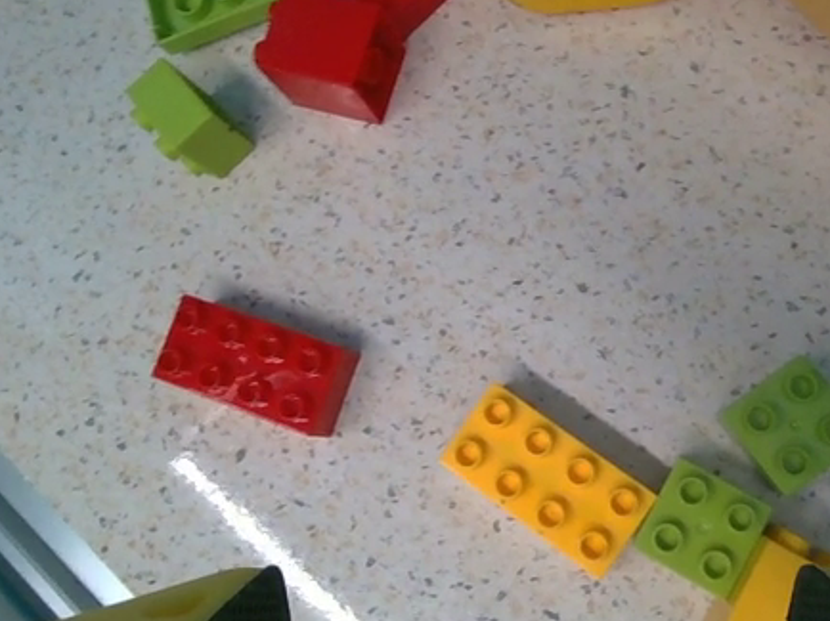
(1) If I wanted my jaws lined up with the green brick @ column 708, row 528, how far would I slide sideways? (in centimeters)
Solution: 5.3 cm right or so.
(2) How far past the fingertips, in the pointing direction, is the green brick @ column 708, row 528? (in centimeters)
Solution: Approximately 10.7 cm.
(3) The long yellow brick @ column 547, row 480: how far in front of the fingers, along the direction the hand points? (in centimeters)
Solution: It's 12.1 cm.
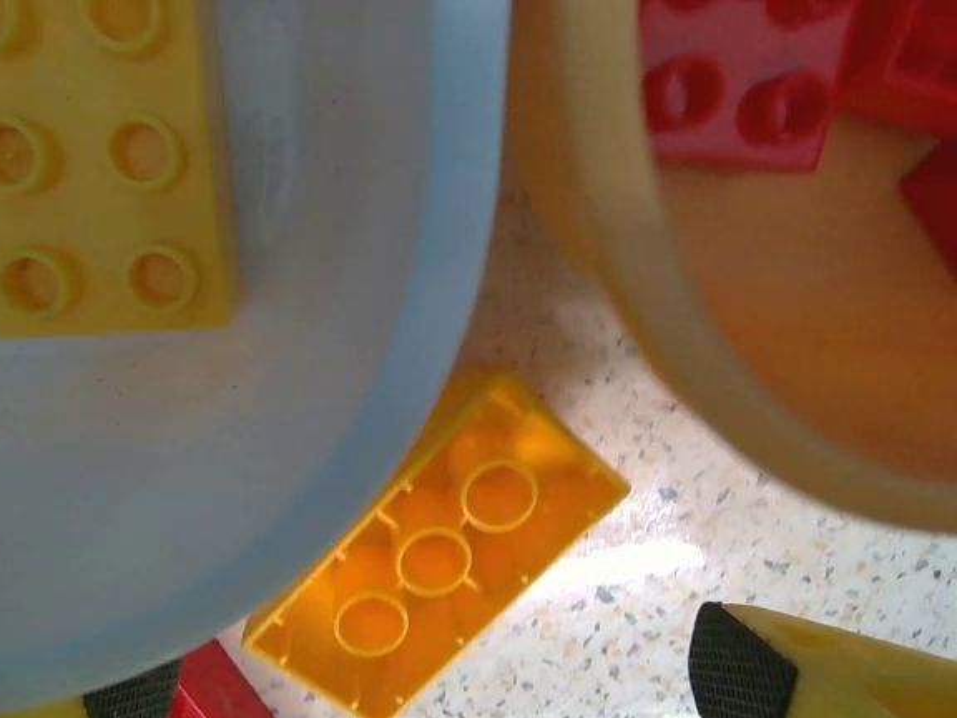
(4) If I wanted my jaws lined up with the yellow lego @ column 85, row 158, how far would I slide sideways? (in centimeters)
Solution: 4.6 cm left or so.
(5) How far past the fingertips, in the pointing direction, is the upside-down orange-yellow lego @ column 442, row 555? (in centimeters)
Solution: Approximately 1.9 cm.
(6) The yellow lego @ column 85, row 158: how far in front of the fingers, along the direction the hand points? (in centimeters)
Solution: It's 2.1 cm.
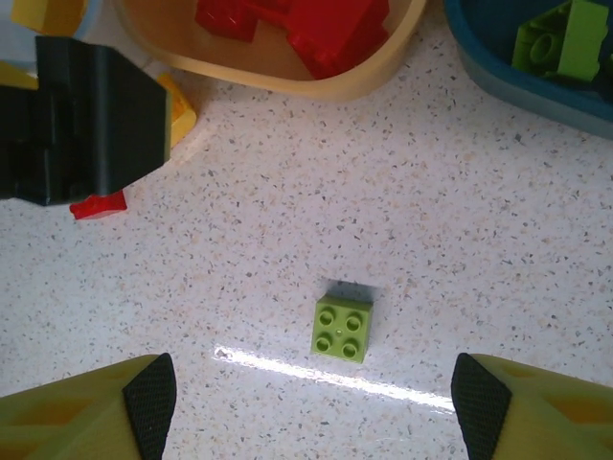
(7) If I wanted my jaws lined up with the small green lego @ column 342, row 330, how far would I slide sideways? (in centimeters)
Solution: 1.8 cm right or so.
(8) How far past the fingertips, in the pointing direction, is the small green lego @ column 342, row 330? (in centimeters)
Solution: Approximately 10.4 cm.
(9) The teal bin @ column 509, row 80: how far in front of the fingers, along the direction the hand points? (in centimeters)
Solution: It's 8.8 cm.
